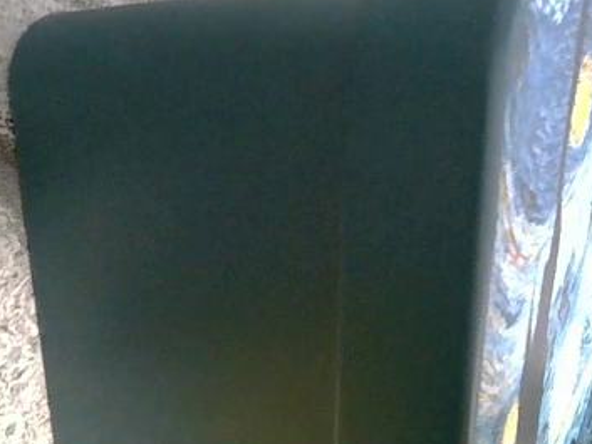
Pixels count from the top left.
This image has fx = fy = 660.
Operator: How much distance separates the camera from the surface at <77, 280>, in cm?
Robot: 9.8
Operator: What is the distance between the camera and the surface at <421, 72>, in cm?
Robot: 6.4
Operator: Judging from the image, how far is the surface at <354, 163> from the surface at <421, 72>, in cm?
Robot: 1.1
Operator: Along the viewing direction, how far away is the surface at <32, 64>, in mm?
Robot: 96
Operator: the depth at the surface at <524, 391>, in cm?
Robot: 8.7
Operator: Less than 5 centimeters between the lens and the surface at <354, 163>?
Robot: no
